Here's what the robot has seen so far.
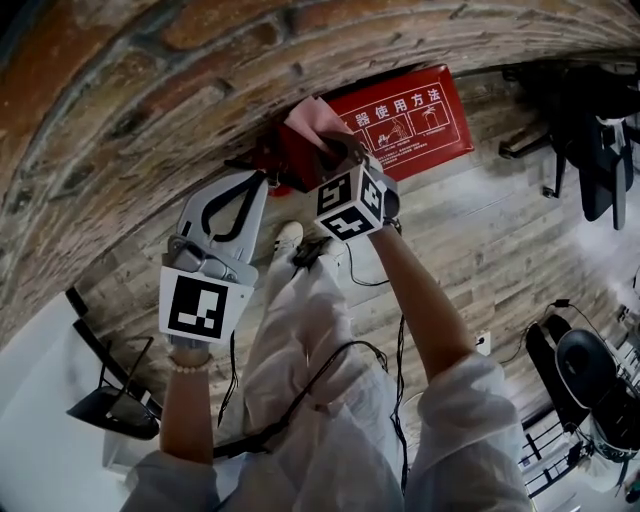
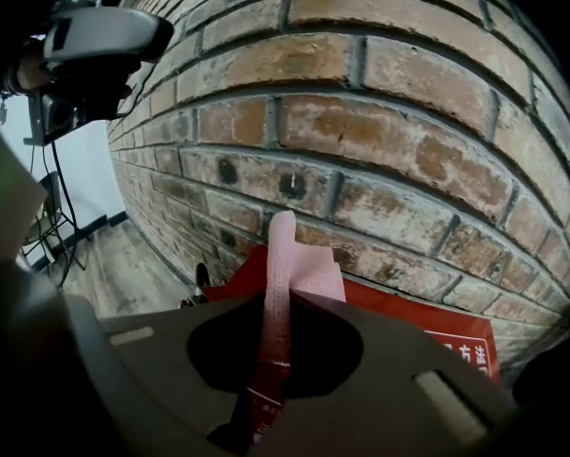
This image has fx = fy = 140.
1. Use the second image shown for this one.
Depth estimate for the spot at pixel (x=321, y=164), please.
approx. 11.5 cm
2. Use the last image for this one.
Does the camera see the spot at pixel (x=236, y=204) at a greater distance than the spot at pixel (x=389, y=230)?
yes
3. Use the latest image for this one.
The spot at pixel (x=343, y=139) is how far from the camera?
approx. 9.7 cm
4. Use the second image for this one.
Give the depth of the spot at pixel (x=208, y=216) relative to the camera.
approx. 23.0 cm
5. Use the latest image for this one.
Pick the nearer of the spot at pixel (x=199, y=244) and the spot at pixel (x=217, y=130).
the spot at pixel (x=217, y=130)
